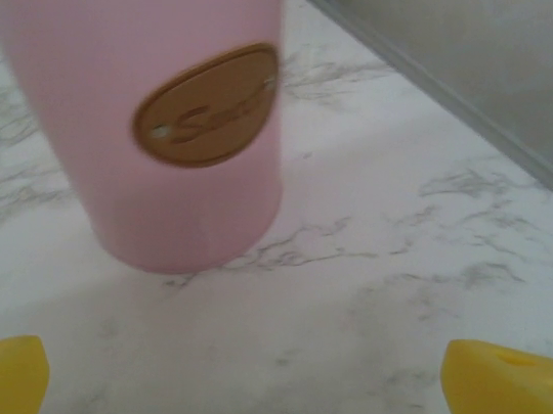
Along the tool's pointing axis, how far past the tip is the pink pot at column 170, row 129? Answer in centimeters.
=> Ignoring sideways offset, the pink pot at column 170, row 129 is ahead of the fingertips along the tool axis by 5.5 centimeters.
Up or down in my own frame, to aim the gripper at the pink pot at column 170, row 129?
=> For pointing at the pink pot at column 170, row 129, the required vertical shift in the gripper frame is up.
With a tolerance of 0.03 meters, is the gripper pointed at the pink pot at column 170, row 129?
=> No.
